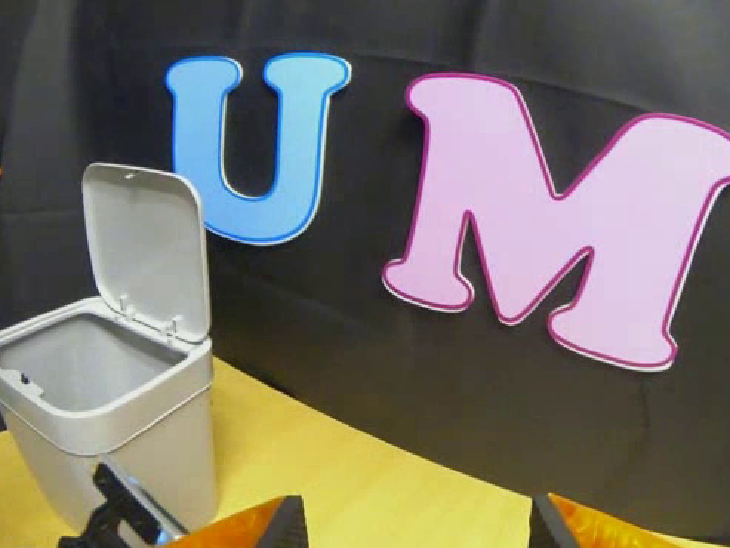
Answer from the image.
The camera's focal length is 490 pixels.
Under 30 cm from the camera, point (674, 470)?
No.
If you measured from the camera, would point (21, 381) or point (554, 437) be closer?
point (21, 381)
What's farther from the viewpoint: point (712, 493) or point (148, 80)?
point (148, 80)
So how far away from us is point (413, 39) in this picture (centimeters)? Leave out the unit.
48.2
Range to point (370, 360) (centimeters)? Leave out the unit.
70.3
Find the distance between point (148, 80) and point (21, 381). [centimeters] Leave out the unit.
61.5
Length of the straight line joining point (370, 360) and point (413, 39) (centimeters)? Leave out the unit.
50.8
